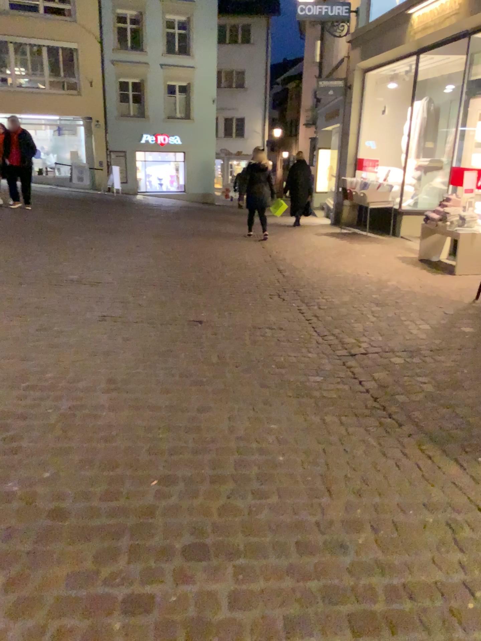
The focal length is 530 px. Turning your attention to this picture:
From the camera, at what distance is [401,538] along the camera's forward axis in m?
1.92

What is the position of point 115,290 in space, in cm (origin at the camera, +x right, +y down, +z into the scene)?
(-114, -21, 486)

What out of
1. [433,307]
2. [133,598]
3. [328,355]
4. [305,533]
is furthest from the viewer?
[433,307]

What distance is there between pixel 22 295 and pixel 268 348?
2178 millimetres

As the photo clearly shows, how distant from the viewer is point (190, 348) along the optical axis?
12.0ft

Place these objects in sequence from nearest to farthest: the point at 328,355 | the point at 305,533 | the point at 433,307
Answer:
the point at 305,533 < the point at 328,355 < the point at 433,307

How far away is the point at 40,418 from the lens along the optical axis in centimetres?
258

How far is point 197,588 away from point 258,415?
1.20 meters

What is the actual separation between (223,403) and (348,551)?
1203mm

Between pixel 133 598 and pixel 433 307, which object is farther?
pixel 433 307

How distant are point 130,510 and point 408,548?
1.01 metres

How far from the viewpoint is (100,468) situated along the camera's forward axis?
87.1 inches

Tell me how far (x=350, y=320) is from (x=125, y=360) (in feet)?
6.69

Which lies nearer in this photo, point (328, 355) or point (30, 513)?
point (30, 513)

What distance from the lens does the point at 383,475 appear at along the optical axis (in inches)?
91.0

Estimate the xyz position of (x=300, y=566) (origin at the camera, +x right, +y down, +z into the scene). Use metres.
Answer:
(0.20, 0.84, 1.76)

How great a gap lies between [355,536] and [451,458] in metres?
0.81

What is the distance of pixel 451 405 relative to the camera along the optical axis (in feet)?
9.89

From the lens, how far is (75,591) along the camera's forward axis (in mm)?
1604

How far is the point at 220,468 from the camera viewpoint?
7.51 feet

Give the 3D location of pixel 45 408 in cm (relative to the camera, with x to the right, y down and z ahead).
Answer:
(-98, 48, 268)

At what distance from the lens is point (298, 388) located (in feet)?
10.4

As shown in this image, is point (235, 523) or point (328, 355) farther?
point (328, 355)
